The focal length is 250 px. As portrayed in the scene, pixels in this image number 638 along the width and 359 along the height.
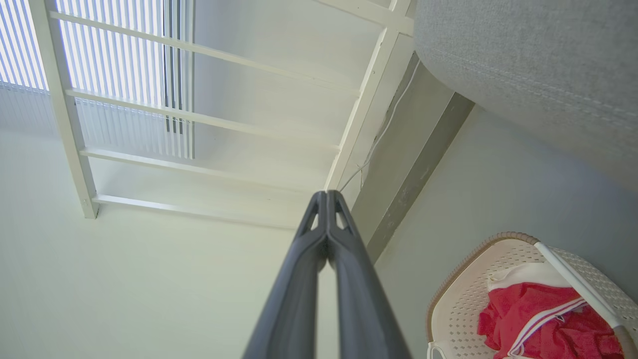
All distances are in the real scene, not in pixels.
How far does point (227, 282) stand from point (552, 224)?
3.122 ft

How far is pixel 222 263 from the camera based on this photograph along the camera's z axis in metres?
0.919

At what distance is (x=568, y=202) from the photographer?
14.65 inches

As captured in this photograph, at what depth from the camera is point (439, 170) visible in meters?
0.677

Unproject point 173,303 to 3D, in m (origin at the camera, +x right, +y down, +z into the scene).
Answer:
(-0.514, 0.436, 0.839)

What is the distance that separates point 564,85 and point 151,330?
3.684 feet

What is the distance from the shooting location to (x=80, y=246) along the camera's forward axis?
81.0 centimetres

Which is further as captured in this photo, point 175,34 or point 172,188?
point 172,188

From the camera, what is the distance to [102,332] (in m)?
0.753

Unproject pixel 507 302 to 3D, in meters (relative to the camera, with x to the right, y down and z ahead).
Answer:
(0.297, 0.195, 0.374)

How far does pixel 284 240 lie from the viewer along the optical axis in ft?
3.286

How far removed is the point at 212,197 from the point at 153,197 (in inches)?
8.17

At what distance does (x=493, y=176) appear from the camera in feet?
1.691

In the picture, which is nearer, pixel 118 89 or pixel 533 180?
pixel 533 180

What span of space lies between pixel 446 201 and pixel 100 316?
3.738ft

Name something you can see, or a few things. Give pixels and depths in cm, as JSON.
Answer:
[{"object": "basket", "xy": [463, 299], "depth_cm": 42.9}]

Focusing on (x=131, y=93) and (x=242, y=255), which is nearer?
(x=131, y=93)

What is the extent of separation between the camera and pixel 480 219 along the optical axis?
0.528m
